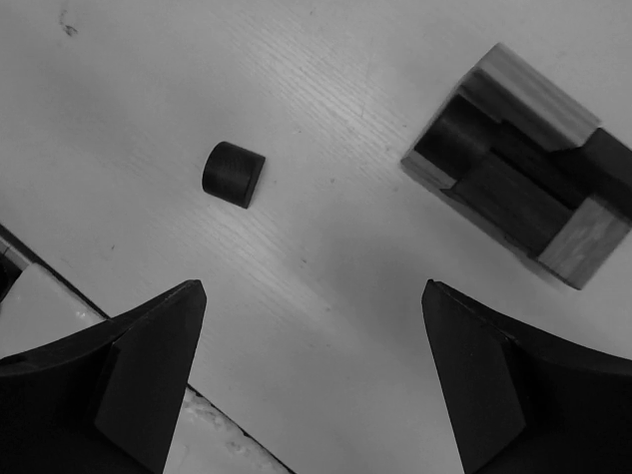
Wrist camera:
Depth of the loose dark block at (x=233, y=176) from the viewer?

23.5 centimetres

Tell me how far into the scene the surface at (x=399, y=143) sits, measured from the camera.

24.0 centimetres

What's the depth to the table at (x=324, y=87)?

24.0 centimetres

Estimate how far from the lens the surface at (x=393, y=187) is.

24.4 centimetres

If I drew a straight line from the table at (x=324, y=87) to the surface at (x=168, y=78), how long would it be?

10.0 centimetres

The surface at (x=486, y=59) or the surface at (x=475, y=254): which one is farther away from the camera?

The surface at (x=475, y=254)

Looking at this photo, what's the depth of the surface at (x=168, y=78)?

24.7 centimetres

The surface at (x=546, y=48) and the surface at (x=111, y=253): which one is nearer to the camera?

The surface at (x=546, y=48)

